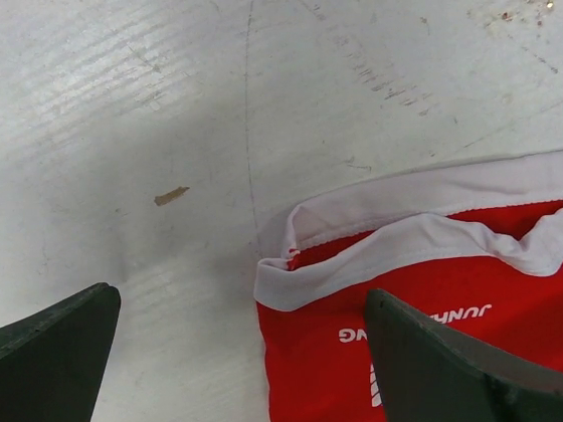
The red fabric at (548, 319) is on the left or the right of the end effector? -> right
